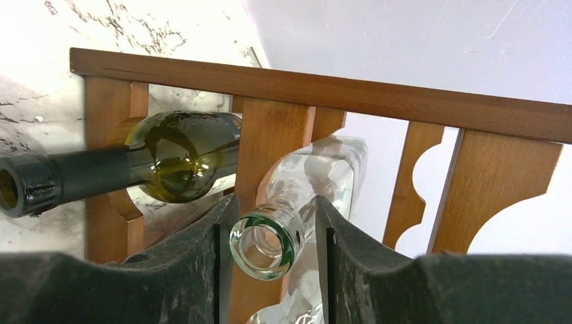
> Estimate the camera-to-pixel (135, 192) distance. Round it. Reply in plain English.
Somewhere near 25 cm.
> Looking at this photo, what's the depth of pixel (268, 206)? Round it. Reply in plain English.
Depth: 13 cm.
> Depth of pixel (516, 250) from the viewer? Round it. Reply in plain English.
Roughly 50 cm from the viewpoint.
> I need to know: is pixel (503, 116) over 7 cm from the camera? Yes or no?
yes
